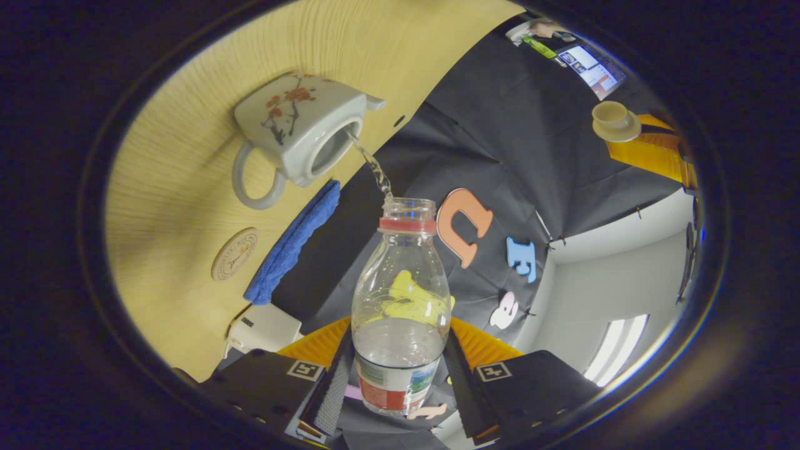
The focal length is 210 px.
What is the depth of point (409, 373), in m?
0.091
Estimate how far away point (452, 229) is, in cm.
76.5
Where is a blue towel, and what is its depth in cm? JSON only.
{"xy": [323, 199], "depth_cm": 38.7}
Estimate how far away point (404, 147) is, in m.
0.709
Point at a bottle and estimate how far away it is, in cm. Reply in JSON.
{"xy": [401, 297], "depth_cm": 9.7}
